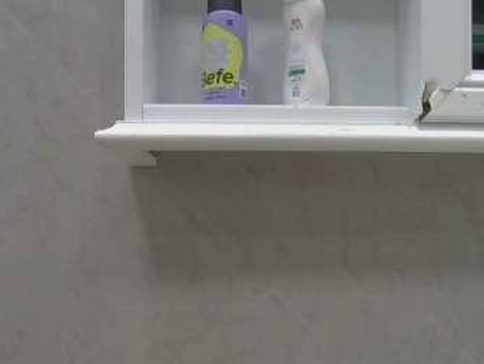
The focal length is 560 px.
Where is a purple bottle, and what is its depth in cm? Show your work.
Location: (224, 37)
Edges: (201, 43), (245, 43)
Apparent size = 245 − 201 = 44 px
Actual size ≈ 4.3 cm
Distance = focal length × actual size ÷ apparent size = 560 × 4.3 ÷ 44 = 54.7 cm
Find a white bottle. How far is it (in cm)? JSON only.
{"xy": [307, 83], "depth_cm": 54.8}
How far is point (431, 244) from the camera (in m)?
0.635
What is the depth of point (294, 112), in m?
0.525
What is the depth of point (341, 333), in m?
0.632
